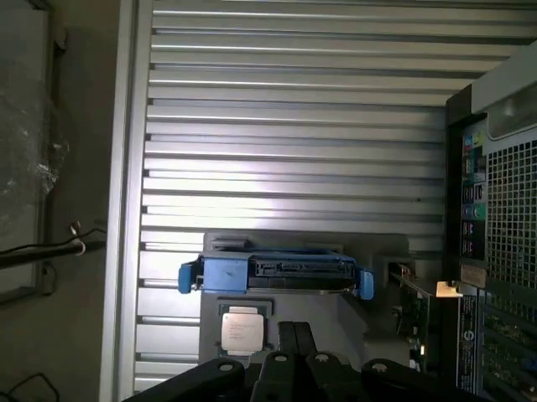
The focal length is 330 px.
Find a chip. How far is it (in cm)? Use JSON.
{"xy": [242, 327], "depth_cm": 32.7}
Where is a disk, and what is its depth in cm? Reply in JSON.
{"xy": [302, 269], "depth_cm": 19.9}
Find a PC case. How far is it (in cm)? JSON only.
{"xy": [503, 208], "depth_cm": 27.3}
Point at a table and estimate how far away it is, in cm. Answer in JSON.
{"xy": [293, 125], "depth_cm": 35.8}
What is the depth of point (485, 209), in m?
0.29
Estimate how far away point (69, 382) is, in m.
1.18
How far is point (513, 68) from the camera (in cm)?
24.8
